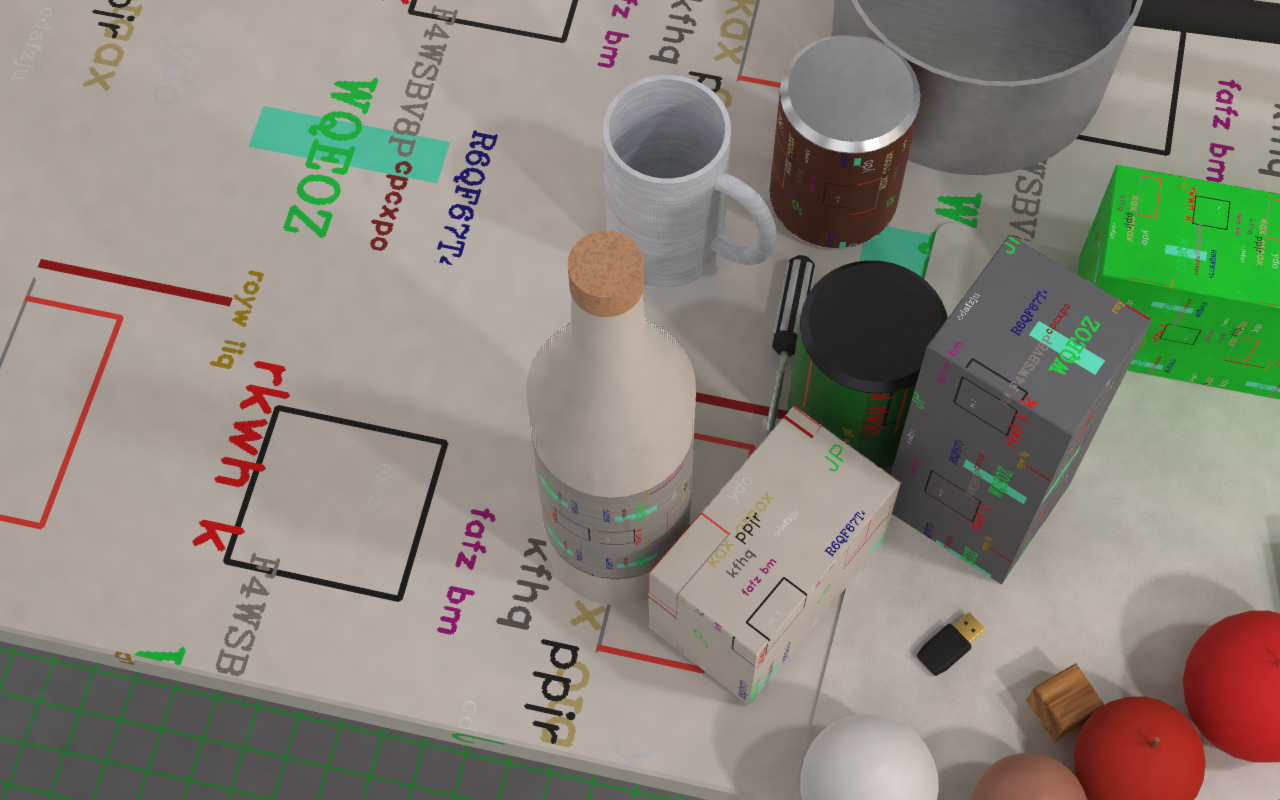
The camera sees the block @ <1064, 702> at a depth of 984 millimeters.
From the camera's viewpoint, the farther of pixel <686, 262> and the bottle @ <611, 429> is pixel <686, 262>.
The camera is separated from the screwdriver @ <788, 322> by 1088 millimeters.
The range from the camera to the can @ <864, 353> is 972 millimeters.
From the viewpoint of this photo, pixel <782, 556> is 955 millimeters away.
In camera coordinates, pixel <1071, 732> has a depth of 1002 millimeters.
